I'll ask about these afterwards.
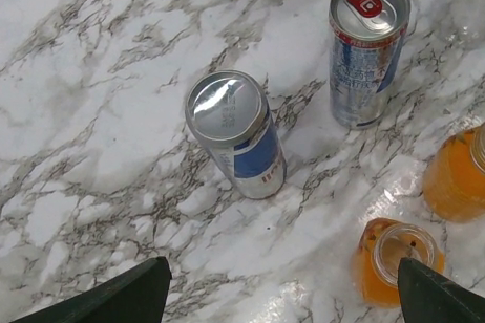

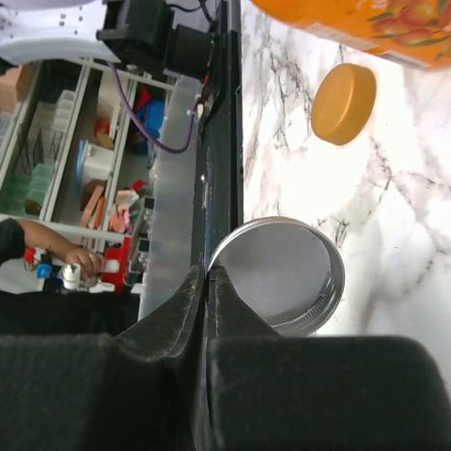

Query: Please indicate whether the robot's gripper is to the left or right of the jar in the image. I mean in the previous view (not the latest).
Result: Left.
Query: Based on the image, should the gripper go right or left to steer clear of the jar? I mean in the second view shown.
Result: Left.
